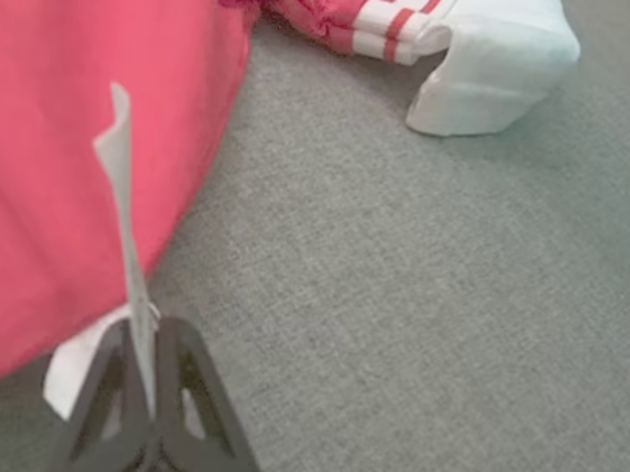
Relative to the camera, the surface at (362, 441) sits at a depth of 15.0 centimetres.
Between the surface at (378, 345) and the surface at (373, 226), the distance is 3.7 centimetres.
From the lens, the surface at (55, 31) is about 16.8 centimetres away.
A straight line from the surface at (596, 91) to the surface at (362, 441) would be 24.2 centimetres long.
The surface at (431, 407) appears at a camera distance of 16.7 centimetres.
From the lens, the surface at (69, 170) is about 13.8 centimetres away.
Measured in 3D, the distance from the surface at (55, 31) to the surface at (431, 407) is 11.7 centimetres.
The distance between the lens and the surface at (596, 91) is 34.6 centimetres.
